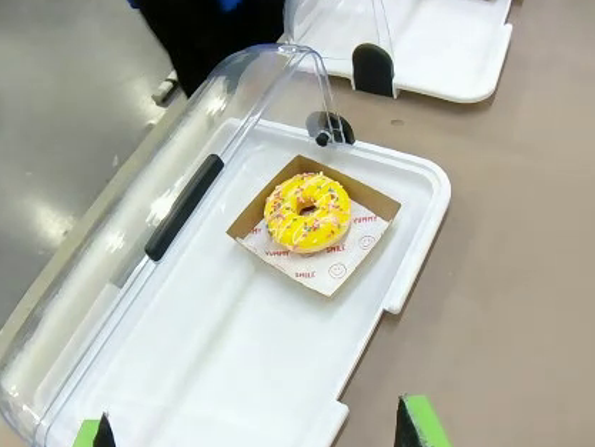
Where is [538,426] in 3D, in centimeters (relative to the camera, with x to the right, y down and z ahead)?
(22.6, 17.9, 41.3)

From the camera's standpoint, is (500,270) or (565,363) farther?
(500,270)

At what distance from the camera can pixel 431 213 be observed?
52.6 cm

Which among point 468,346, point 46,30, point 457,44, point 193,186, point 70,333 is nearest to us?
point 70,333

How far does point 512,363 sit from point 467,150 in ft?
0.846

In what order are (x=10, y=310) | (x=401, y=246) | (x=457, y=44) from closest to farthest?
1. (x=401, y=246)
2. (x=457, y=44)
3. (x=10, y=310)

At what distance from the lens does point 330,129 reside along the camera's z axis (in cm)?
56.9

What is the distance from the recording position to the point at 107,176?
202.9cm

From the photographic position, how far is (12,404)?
1.064 feet

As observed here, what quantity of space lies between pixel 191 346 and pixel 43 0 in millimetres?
3671

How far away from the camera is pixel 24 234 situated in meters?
1.952

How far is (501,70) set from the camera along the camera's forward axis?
2.144ft

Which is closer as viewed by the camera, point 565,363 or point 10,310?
point 565,363

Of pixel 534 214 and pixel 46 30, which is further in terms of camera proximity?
pixel 46 30

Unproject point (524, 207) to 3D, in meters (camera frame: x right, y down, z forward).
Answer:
(0.252, -0.020, 0.536)

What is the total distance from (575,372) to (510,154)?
26.2cm

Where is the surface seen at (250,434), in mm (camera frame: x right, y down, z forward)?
(-41, 197, 454)

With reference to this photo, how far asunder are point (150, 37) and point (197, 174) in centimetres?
244.6

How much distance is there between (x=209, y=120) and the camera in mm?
424

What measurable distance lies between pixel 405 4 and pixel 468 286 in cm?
48.4

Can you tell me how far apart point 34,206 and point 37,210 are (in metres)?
0.037

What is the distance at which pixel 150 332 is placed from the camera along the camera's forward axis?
533 mm

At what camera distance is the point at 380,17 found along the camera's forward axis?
0.658 m
